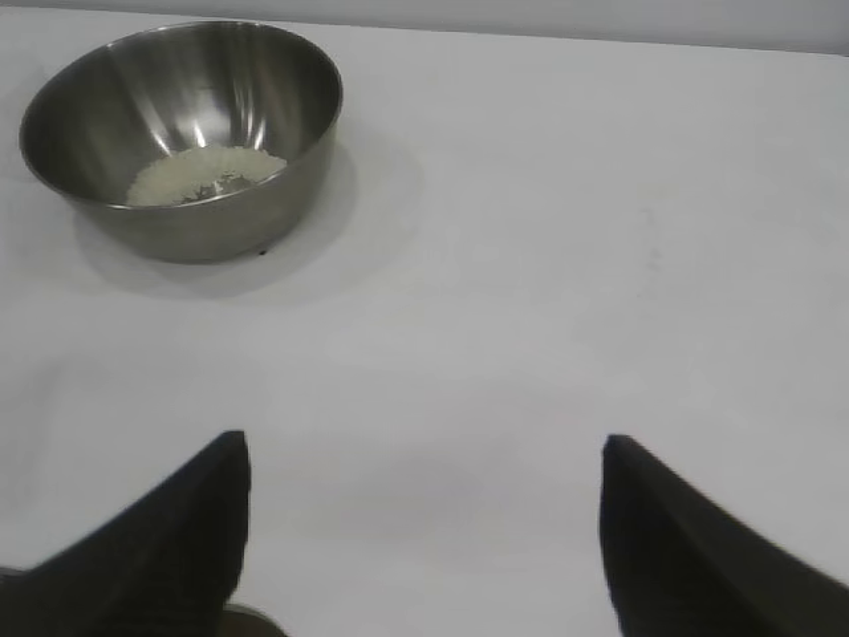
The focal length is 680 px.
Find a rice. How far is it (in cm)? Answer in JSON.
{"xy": [195, 173], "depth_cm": 49.3}
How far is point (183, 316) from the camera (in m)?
0.42
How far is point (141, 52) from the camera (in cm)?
48.0
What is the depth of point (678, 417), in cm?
36.9
